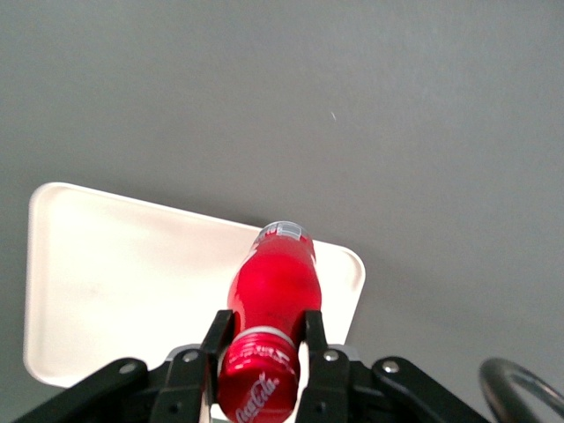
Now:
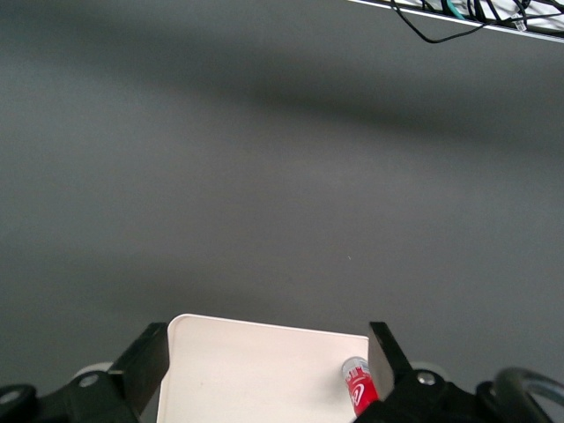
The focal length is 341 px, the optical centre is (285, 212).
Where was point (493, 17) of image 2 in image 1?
out of view
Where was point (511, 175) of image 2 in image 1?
out of view
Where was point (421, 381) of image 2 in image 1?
on the gripper
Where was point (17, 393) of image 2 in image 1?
on the gripper
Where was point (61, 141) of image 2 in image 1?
out of view
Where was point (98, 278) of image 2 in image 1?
out of view
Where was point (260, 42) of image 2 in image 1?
out of view
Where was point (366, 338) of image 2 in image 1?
[350, 249]
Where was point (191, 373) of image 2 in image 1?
[76, 272]
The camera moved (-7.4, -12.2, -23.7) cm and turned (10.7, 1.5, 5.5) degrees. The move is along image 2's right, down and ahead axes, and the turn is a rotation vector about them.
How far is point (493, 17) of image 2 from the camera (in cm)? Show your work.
Same point in image 1: out of view, so can't triangulate
Depth: about 58.3 cm
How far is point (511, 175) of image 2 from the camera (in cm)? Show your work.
Same point in image 1: out of view, so can't triangulate
Depth: about 60.3 cm
